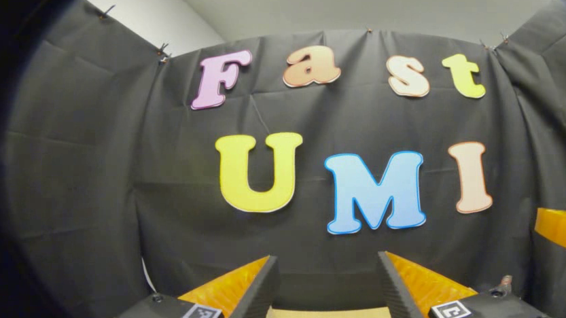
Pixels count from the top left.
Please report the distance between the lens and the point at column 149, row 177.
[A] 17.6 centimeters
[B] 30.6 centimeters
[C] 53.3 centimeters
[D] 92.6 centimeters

[D] 92.6 centimeters

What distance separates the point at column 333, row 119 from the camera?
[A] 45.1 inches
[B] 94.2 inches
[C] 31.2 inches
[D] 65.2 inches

[C] 31.2 inches

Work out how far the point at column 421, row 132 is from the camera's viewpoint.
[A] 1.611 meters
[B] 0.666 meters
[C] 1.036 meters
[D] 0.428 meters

[B] 0.666 meters

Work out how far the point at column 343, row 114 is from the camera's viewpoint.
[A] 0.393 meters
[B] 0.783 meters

[B] 0.783 meters

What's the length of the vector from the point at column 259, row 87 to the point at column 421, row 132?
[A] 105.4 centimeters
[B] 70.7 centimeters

[B] 70.7 centimeters

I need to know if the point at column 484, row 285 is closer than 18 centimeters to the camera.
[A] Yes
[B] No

[B] No

